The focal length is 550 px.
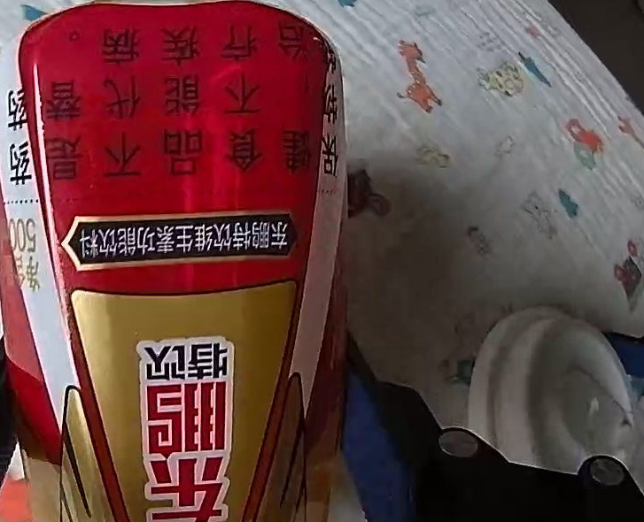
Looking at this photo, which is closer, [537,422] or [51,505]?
[51,505]

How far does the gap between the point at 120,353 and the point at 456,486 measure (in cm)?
5.5

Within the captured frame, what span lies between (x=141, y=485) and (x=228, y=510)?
0.051 ft

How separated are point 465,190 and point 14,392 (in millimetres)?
228

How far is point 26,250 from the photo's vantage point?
0.252 ft

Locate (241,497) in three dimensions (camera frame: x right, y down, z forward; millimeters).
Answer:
(-12, 40, 86)

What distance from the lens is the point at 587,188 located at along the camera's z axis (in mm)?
315

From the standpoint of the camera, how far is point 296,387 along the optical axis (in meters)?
0.09

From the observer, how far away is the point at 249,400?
0.278ft

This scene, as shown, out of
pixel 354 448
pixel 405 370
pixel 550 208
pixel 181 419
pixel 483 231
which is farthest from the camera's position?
pixel 550 208

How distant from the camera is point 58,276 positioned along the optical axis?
76 millimetres

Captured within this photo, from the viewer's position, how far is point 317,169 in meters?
0.09

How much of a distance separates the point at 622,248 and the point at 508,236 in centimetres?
10.4

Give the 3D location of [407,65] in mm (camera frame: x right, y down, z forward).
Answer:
(52, -107, 293)

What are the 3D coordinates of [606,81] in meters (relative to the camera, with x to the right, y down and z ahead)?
(0.249, -0.137, 0.400)

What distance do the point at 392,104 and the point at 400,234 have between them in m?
0.08

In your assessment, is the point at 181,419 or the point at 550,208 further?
the point at 550,208

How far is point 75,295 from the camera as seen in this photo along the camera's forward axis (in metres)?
0.08

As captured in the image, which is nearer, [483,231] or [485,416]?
[485,416]

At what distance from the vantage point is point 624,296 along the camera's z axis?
28.8 cm

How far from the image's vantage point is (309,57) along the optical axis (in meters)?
0.09

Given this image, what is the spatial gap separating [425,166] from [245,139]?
0.19 metres

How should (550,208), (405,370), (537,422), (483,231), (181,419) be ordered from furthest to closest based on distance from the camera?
(550,208)
(483,231)
(405,370)
(537,422)
(181,419)
